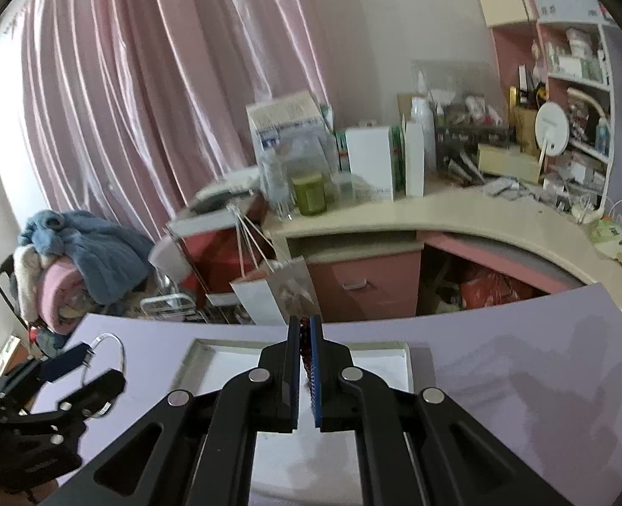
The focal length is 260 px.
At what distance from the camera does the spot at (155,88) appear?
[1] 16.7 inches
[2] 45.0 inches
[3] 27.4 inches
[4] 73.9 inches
[3] 27.4 inches
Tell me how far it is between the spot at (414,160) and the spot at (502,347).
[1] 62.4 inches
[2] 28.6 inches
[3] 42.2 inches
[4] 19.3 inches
[4] 19.3 inches
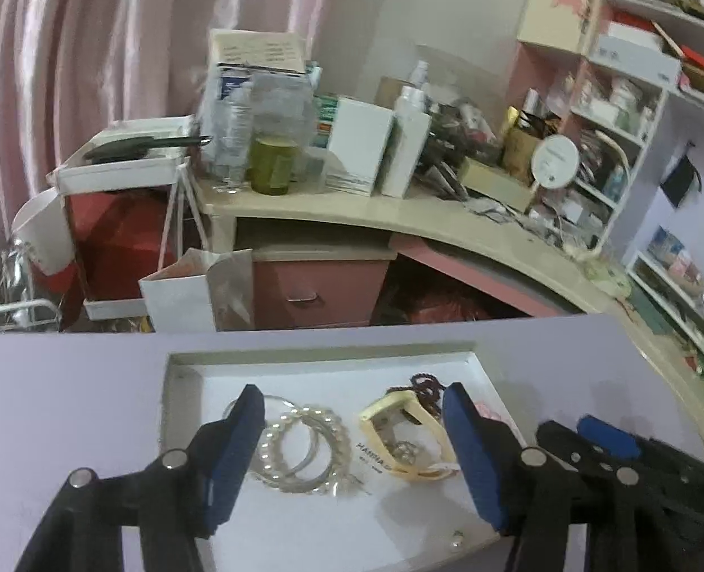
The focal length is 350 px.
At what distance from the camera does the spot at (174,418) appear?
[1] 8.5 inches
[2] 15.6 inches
[1] 8.5 inches
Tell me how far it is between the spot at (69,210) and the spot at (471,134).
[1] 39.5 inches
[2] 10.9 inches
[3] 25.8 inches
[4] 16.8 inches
[1] 39.5 inches
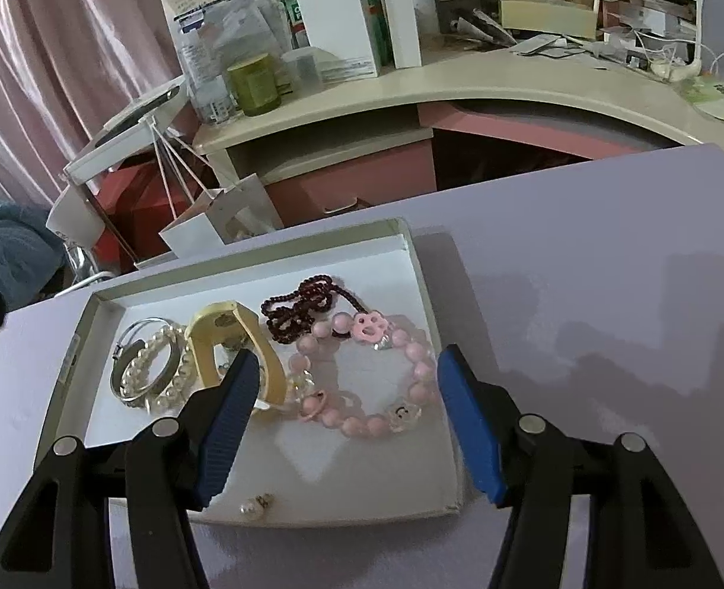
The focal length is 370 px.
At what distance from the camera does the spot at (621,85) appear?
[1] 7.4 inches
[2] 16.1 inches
[2] 16.1 inches
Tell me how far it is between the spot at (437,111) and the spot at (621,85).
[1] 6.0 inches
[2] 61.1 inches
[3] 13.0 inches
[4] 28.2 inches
[3] 13.0 inches
